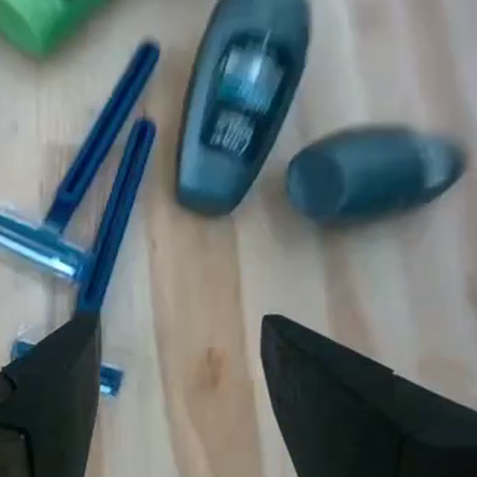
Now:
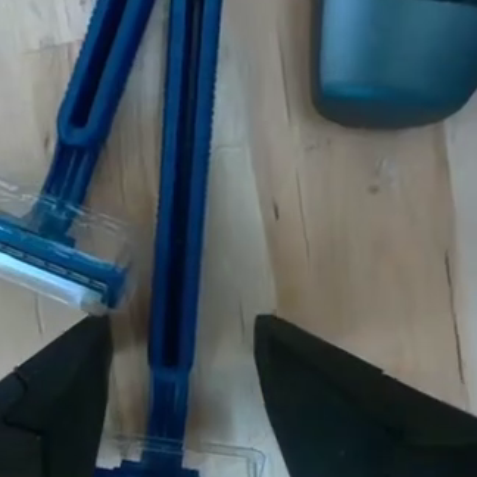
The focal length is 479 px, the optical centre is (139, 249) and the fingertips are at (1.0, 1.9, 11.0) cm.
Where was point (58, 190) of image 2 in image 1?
[51, 222]
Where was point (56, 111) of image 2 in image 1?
[56, 181]
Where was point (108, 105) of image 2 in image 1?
[84, 185]
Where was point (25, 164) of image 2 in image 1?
[32, 203]
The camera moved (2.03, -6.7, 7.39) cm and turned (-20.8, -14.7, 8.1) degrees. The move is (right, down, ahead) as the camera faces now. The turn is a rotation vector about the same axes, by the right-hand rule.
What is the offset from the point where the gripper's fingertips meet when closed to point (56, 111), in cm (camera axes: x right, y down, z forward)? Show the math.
Same point in image 1: (56, 181)
Lens distortion: small
Corrected for the turn = (56, 181) rotated by (20.8, 14.7, -8.1) degrees = (155, -7)
Parallax in y = -7 - 111 = -118 px
Pixels from centre = -7 - 249 = -256 px
Depth = (focal length * move down - pixels from centre * move ahead) / parallax = (479 * (-6.7) - (-256) * 7.39) / (-118) = (-3209.3 - (-1891.84)) / (-118) = -1317.46 / (-118) = 11.2 cm
Right of the camera = (x - centre x) * depth / focal length = (56 - 139) * 11.2 / 479 = -1.9 cm
Down from the camera = (y - centre y) * depth / focal length = (111 - 249) * 11.2 / 479 = -3.2 cm
Offset = (right, down, depth) - fingertips = (-1.9, -3.2, 11.2) - (1.0, 1.9, 11.0) = (-2.9, -5.1, 0.2) cm
Would the fingertips close on that exact spot? no
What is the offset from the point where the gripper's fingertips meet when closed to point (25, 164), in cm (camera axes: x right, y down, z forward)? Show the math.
Same point in image 1: (32, 203)
Lens distortion: small
Corrected for the turn = (32, 203) rotated by (20.8, 14.7, -8.1) degrees = (134, 25)
Parallax in y = 25 - 164 = -139 px
Pixels from centre = 25 - 249 = -224 px
Depth = (focal length * move down - pixels from centre * move ahead) / parallax = (479 * (-6.7) - (-224) * 7.39) / (-139) = (-3209.3 - (-1655.36)) / (-139) = -1553.94 / (-139) = 11.2 cm
Right of the camera = (x - centre x) * depth / focal length = (25 - 139) * 11.2 / 479 = -2.7 cm
Down from the camera = (y - centre y) * depth / focal length = (164 - 249) * 11.2 / 479 = -2.0 cm
Offset = (right, down, depth) - fingertips = (-2.7, -2.0, 11.2) - (1.0, 1.9, 11.0) = (-3.7, -3.9, 0.2) cm
Would the fingertips close on that exact spot? no
